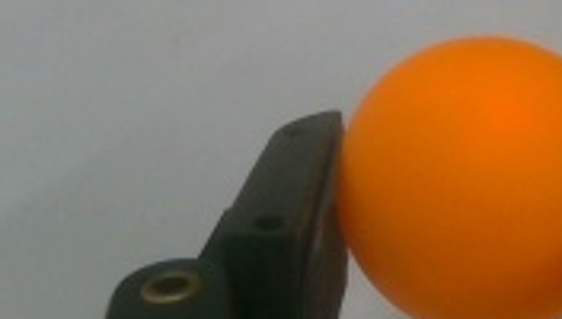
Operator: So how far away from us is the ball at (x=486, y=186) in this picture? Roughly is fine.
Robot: 68 mm
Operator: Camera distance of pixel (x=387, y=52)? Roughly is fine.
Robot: 210 mm
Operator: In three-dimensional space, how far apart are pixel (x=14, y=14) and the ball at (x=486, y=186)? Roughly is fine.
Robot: 171 mm
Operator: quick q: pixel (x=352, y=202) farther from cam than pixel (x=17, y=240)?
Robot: nope
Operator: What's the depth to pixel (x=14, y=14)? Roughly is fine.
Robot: 205 mm
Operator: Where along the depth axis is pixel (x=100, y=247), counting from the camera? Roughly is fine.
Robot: 175 mm
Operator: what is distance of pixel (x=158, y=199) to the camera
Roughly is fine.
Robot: 182 mm
